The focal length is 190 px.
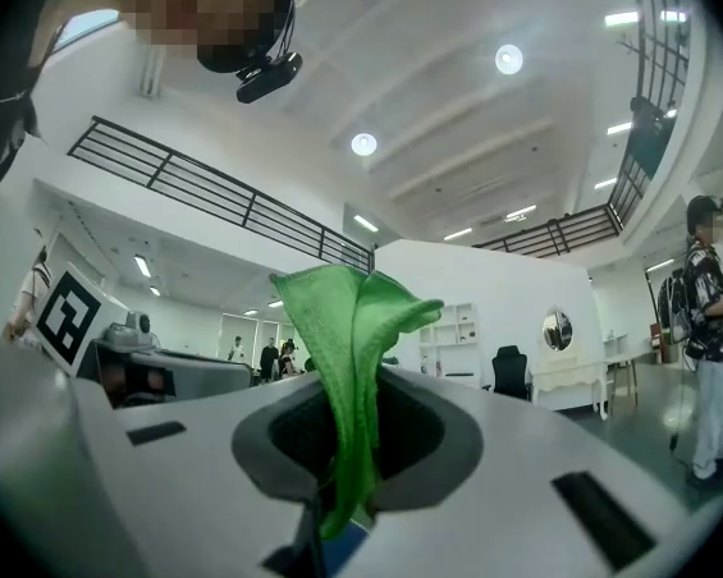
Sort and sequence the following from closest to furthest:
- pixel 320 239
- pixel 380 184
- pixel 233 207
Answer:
pixel 233 207, pixel 320 239, pixel 380 184

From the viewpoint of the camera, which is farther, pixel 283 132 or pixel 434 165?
pixel 434 165

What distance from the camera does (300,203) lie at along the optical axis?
359.8 cm

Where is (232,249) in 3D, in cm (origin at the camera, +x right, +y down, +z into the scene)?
(-171.8, -49.5, 224.9)

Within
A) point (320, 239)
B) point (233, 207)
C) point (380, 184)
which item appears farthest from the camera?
point (380, 184)

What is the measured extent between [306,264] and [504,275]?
3.24 meters

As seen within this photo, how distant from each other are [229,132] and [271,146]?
2.968 feet

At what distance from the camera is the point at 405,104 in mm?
3107

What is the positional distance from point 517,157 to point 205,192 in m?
7.29

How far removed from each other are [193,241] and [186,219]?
310mm

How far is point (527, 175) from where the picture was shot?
13.772 ft

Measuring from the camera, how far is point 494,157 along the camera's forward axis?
4.01 m

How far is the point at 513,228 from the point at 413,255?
559.5cm

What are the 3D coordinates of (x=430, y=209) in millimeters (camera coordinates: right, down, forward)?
(2425, -2772, 6170)

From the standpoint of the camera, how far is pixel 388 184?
5438mm

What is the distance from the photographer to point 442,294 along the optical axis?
127.48 inches

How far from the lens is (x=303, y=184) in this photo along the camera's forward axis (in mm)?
3688

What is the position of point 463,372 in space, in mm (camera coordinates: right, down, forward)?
(1572, 1318, 2687)

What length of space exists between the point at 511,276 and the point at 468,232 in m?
5.03

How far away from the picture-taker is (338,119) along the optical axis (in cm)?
347.1

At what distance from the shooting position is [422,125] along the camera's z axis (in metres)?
3.58

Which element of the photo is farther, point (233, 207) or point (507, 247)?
point (507, 247)

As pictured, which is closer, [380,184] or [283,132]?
[283,132]
